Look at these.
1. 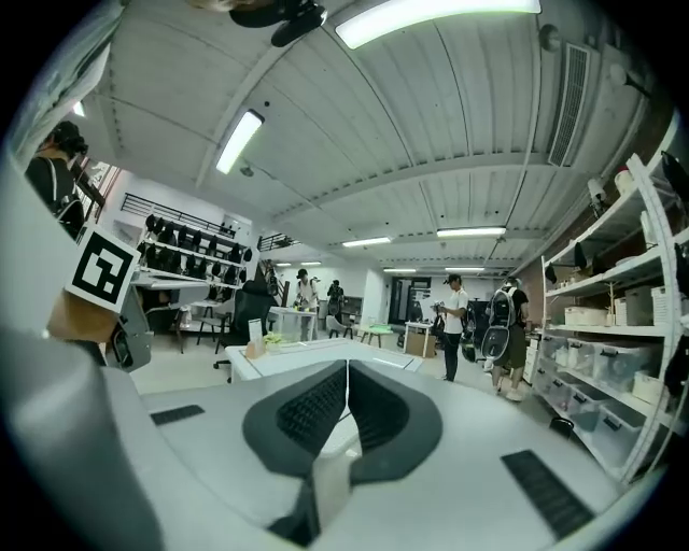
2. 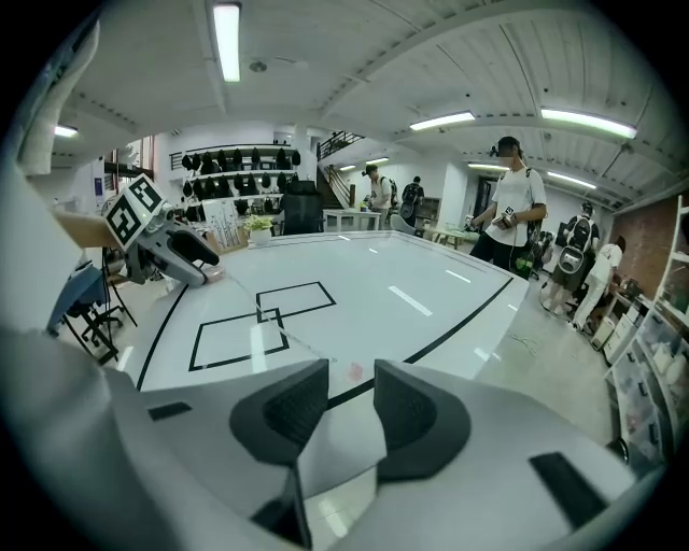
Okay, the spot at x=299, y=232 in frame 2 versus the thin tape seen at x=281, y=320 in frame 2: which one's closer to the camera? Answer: the thin tape seen at x=281, y=320 in frame 2
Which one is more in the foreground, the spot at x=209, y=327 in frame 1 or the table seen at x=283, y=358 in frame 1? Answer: the table seen at x=283, y=358 in frame 1
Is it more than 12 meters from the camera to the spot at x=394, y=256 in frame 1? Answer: no
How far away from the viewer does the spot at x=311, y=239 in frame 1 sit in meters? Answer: 4.75 meters
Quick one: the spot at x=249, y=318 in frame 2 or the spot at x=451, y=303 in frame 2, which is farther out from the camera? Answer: the spot at x=451, y=303 in frame 2
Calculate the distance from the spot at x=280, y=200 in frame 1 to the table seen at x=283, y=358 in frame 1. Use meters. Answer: 3.40 meters
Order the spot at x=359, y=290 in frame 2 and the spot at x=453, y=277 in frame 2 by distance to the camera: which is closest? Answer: the spot at x=359, y=290 in frame 2
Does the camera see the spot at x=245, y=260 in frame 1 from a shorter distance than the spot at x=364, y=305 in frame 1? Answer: yes
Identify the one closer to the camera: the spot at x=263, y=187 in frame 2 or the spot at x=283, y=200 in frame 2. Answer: the spot at x=283, y=200 in frame 2
